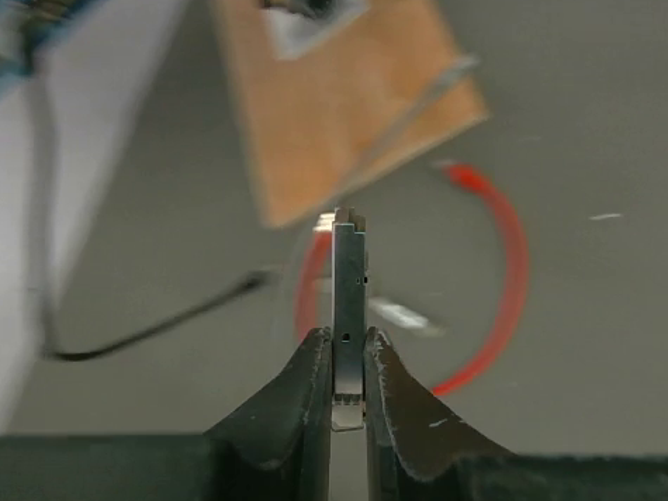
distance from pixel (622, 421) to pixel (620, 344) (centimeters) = 5.2
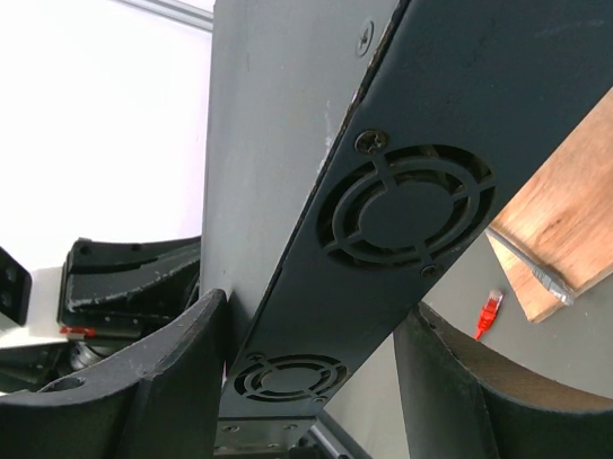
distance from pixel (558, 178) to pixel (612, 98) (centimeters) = 7.4
